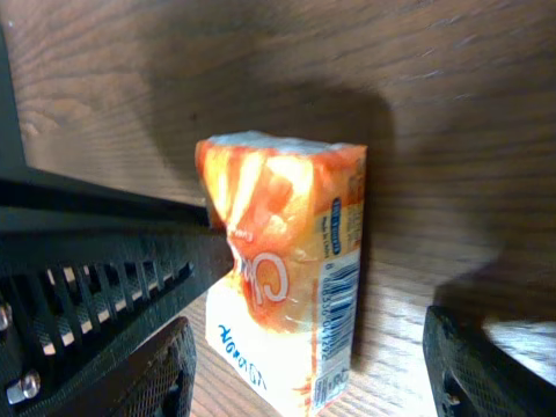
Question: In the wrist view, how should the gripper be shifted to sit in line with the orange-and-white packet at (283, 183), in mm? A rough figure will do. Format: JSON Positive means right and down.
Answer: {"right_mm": -4, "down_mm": -40}

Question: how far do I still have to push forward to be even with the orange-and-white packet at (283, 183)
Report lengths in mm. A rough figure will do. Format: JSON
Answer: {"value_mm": 10}

